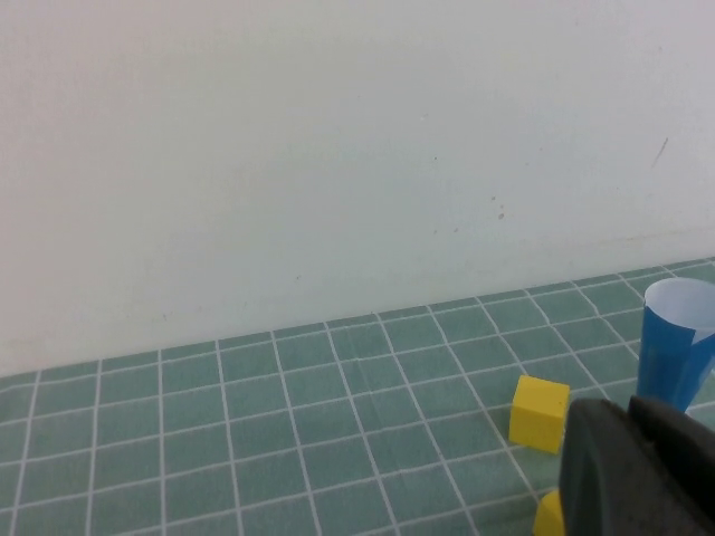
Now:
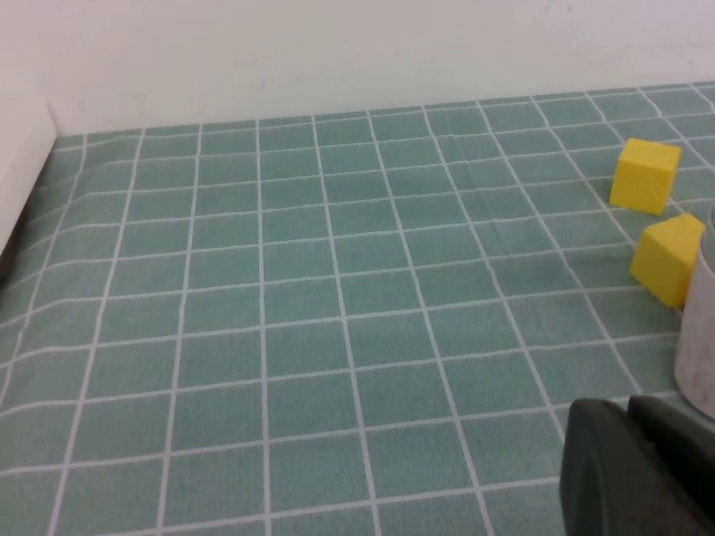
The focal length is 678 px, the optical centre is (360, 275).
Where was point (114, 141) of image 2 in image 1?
[7, 391]
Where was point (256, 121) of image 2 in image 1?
[158, 352]
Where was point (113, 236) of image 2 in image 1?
[6, 526]
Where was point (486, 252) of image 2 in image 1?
[395, 517]
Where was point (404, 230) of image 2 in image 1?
[313, 491]
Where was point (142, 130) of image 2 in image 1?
[38, 373]
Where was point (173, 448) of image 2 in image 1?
out of view
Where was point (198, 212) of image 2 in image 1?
[96, 484]
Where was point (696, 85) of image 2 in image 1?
[579, 284]
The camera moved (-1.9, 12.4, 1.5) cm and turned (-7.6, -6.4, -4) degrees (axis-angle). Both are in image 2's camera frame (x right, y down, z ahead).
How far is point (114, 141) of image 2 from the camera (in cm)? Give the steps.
Same point in image 1: (7, 391)
Lens distortion: small
Corrected for the turn = (7, 391) rotated by (7.6, 6.4, 4) degrees = (98, 276)
Parallax in y = 276 − 141 = 135 px
Pixels from centre = 276 − 275 = 1 px
Depth = (focal length × move down − pixels from centre × move ahead) ÷ parallax = (678 × 12.4 − 1 × 1.5) ÷ 135 = (8407.2 − 1.5) ÷ 135 = 8405.7 ÷ 135 = 62.3 cm
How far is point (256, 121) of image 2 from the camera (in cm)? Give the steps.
Same point in image 1: (158, 352)
Lens distortion: small
Corrected for the turn = (158, 352) rotated by (7.6, 6.4, 4) degrees = (237, 250)
Parallax in y = 250 − 121 = 129 px
Pixels from centre = 250 − 275 = -25 px
Depth = (focal length × move down − pixels from centre × move ahead) ÷ parallax = (678 × 12.4 − (-25) × 1.5) ÷ 129 = (8407.2 − (-37.5)) ÷ 129 = 8444.7 ÷ 129 = 65.5 cm
